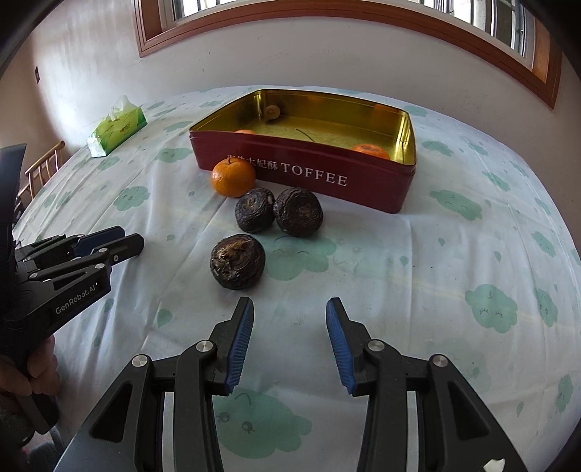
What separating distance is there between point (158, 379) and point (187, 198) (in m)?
0.19

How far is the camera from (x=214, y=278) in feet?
0.50

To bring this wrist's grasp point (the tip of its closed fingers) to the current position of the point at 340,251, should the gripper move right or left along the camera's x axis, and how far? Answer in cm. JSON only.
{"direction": "right", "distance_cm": 3.7}

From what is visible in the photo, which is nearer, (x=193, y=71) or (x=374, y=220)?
(x=374, y=220)

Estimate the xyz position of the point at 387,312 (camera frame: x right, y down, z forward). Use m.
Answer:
(0.065, 0.043, 0.133)

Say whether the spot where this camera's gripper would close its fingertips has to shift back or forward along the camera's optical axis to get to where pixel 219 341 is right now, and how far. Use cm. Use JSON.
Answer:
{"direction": "back", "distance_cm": 4.9}

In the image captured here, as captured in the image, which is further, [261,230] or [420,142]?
[420,142]

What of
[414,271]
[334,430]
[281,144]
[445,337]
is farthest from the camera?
[281,144]

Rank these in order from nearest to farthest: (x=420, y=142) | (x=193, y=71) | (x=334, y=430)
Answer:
(x=334, y=430), (x=420, y=142), (x=193, y=71)

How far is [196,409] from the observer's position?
46 mm

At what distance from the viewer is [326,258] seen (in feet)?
0.53

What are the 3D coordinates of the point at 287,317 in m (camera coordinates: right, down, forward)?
(-0.001, 0.044, 0.136)

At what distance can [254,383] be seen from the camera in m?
0.11

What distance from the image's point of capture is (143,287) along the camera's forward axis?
148mm

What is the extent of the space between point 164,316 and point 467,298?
229 millimetres

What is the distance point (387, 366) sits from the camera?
63 millimetres

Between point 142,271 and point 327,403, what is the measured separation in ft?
0.55

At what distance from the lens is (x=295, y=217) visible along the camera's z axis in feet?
0.52

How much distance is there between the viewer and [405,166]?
0.494 ft

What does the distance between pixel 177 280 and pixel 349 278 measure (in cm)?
12.6

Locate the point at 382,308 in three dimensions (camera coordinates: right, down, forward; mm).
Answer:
(62, 41, 135)

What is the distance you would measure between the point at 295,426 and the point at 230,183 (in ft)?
0.62

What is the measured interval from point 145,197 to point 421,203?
301 millimetres

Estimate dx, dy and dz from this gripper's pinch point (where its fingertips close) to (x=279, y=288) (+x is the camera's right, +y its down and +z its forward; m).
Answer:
(-0.007, -0.008, 0.019)

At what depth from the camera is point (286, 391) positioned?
0.11 meters

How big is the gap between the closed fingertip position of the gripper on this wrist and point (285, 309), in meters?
0.01

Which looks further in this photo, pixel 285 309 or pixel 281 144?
pixel 281 144
